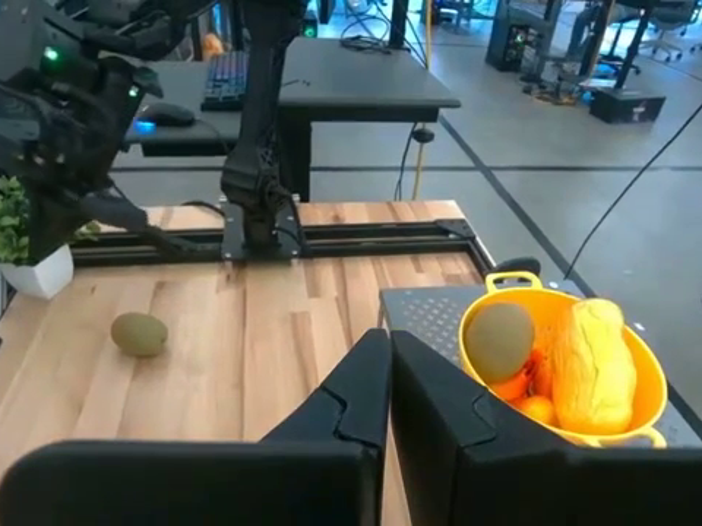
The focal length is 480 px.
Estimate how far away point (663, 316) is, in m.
2.090
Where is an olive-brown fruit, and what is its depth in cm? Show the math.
Position in the image: (138, 335)
Endpoints: (110, 334), (167, 334)
Span in the image = 167 - 110 = 57 px
Real span ~ 6.9 cm
Depth = focal length * real span / span in the image = 480 * 6.9 / 57 = 58.1 cm
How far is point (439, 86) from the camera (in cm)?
118.1
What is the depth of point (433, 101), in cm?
109.9
